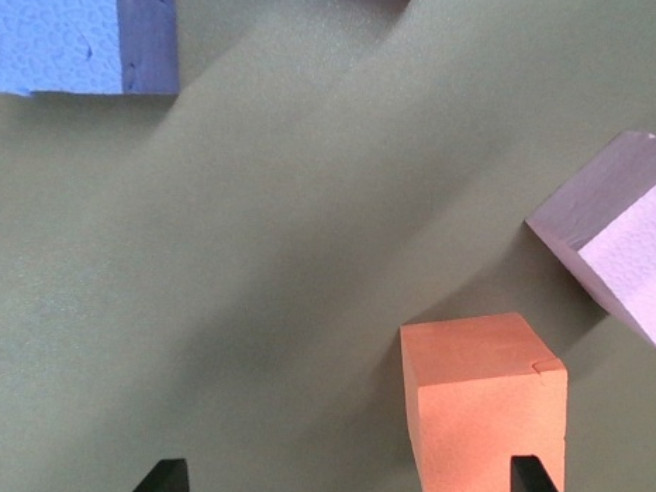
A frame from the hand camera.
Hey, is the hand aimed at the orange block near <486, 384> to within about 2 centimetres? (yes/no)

no

